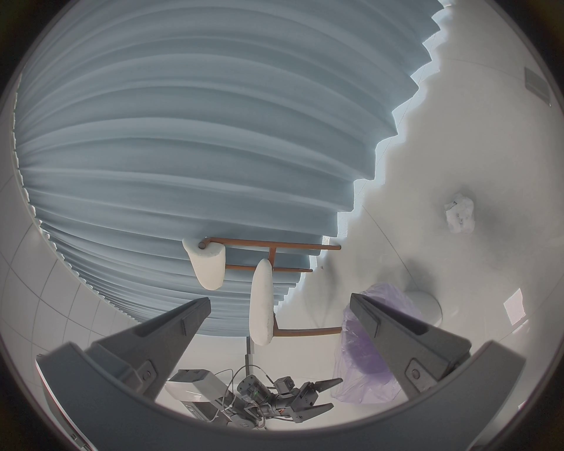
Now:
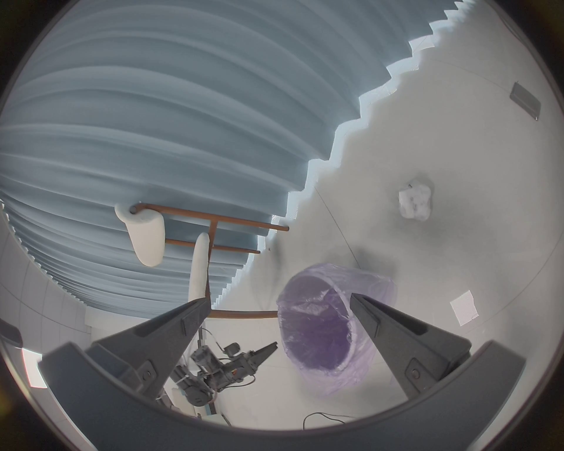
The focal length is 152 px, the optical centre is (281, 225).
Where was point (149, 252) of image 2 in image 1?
[211, 277]
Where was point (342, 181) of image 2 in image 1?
[389, 198]
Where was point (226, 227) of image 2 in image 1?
[281, 250]
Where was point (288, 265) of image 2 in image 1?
[343, 282]
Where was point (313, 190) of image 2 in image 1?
[362, 209]
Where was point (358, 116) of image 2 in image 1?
[395, 133]
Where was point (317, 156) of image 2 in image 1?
[361, 176]
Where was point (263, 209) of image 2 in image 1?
[314, 232]
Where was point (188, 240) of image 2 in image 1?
[246, 264]
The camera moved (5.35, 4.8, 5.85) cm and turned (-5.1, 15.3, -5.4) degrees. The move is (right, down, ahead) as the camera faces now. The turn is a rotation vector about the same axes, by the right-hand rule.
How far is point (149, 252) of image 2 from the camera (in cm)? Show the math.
Same point in image 1: (211, 277)
Lens distortion: too large to triangulate
Estimated depth ≈ 60.5 cm
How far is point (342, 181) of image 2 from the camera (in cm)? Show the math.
Same point in image 1: (389, 198)
Lens distortion: too large to triangulate
Estimated depth ≈ 57.5 cm
